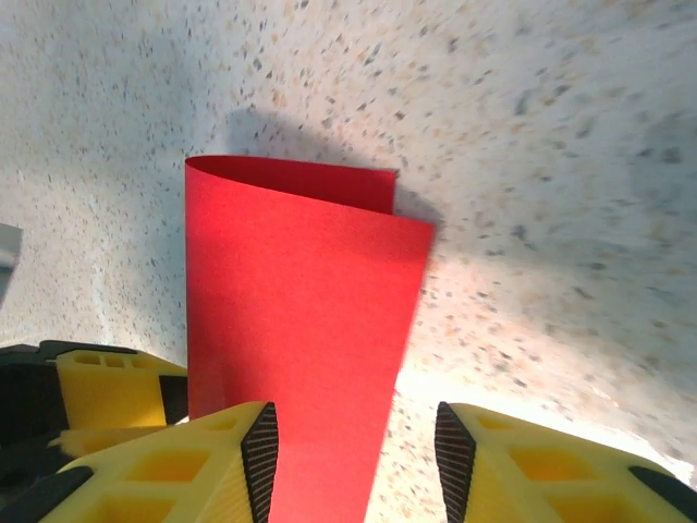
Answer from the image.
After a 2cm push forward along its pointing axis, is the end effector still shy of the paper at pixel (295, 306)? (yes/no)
yes
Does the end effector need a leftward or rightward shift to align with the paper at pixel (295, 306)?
Left, that's it.
